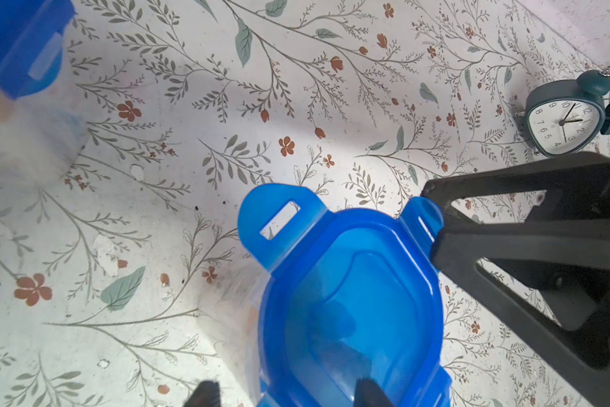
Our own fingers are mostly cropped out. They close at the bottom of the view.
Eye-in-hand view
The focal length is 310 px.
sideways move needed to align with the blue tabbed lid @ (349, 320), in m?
From here, 0.020m right.
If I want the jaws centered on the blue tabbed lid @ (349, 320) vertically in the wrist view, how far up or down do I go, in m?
0.003m up.
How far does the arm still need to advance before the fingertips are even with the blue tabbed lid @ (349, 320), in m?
That'd be 0.027m.
